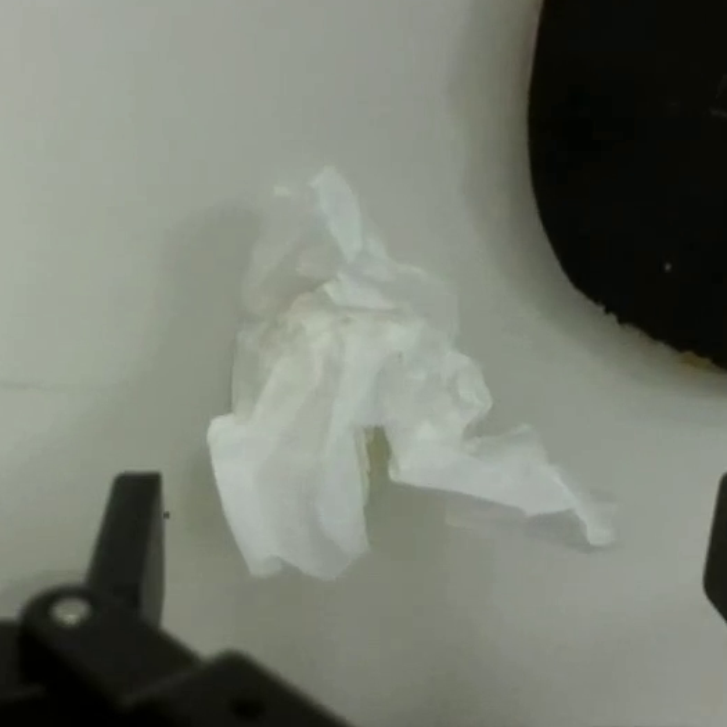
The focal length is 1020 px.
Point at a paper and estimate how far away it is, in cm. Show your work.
Location: (355, 371)
Endpoints: (226, 514), (461, 354)
Size in pixels = √((461 − 226)² + (514 − 354)²) = 284 px
Physical size ≈ 5.7 cm
Distance from the camera = focal length × physical size / size in pixels = 1020 × 5.7 / 284 = 20.5 cm
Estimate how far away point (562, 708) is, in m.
0.285
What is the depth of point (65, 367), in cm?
23.9
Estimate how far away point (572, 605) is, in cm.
26.8
